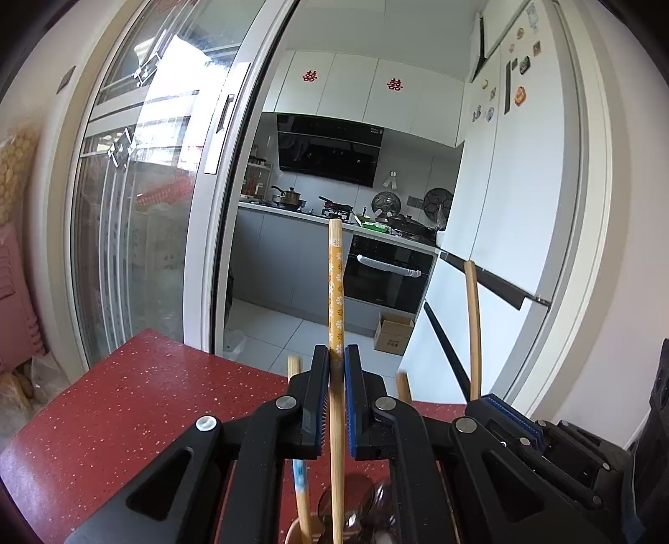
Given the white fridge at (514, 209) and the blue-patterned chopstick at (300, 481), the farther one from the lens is the white fridge.
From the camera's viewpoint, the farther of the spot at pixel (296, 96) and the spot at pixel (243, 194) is the spot at pixel (243, 194).
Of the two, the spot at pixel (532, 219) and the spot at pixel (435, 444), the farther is the spot at pixel (532, 219).
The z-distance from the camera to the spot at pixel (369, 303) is 1.88 metres.
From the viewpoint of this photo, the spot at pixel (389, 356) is 1.73 metres away.
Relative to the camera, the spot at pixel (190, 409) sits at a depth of 0.31 metres.
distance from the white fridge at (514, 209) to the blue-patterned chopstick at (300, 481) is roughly 0.74 metres
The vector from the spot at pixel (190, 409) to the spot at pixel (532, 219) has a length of 0.77 metres.
